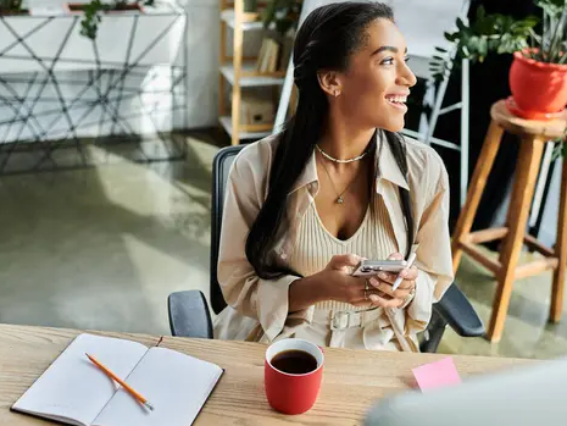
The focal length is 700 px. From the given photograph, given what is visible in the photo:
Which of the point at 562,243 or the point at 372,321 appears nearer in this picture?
the point at 372,321

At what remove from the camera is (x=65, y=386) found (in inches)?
44.1

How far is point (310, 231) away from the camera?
1.46m

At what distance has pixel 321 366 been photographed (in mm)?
1067

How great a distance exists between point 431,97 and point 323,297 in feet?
7.00

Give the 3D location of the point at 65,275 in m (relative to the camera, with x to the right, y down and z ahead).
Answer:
(-0.87, 0.25, 2.83)

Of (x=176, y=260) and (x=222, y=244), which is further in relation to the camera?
(x=176, y=260)

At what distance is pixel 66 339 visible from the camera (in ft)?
4.07

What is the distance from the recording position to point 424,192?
1.50 m

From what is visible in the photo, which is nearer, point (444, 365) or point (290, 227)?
point (444, 365)

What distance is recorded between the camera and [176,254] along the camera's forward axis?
3.02 m

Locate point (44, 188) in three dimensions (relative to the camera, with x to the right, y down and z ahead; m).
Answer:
(-1.17, -0.12, 3.50)

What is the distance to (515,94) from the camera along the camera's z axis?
2315 mm

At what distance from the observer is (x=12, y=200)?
3.37 m

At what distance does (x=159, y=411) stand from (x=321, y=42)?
748mm

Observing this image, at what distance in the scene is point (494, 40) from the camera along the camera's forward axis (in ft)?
7.28

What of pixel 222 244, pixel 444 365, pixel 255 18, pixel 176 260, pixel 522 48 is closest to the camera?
pixel 444 365

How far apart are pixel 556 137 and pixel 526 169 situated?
164mm

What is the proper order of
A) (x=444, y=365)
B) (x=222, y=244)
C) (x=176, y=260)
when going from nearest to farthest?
(x=444, y=365)
(x=222, y=244)
(x=176, y=260)

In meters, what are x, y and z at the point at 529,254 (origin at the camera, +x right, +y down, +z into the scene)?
(1.11, 0.19, 3.13)

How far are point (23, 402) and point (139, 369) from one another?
0.18 m

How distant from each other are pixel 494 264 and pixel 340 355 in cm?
146

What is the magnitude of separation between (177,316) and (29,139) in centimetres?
297
